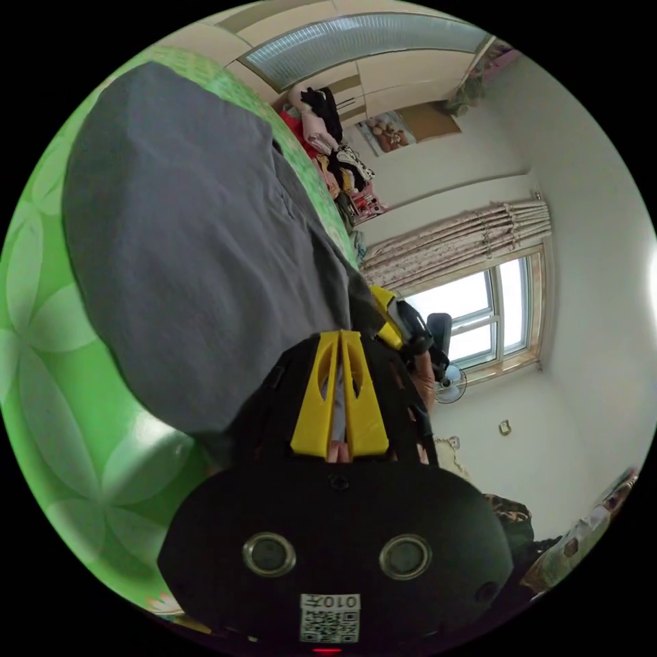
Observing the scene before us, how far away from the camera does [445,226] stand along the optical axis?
5.420 ft

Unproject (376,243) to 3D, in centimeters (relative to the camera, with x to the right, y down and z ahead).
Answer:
(54.8, -108.5, 209.6)

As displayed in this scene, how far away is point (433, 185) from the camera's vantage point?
5.383 ft

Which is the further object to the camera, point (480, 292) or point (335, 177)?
point (480, 292)

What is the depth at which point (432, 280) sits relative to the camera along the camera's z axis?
210.6 centimetres

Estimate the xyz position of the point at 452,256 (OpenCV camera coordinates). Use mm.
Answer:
(1391, -897, 1811)

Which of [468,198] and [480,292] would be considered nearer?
[468,198]

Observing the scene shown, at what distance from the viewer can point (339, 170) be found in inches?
56.07

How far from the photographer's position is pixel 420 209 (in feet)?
5.833

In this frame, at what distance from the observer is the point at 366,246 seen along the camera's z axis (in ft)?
7.010

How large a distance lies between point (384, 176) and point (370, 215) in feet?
1.780

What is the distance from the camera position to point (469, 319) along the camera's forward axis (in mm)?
2644

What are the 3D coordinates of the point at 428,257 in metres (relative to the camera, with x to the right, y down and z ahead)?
(1.103, -0.875, 1.897)

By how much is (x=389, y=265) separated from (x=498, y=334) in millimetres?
2318

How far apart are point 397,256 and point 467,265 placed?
2.862ft

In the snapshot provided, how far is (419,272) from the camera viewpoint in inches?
80.21

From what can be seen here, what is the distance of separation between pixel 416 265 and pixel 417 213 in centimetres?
63.2

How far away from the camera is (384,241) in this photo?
80.46 inches

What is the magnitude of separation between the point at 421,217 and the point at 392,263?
0.685 m

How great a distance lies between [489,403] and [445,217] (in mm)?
2909
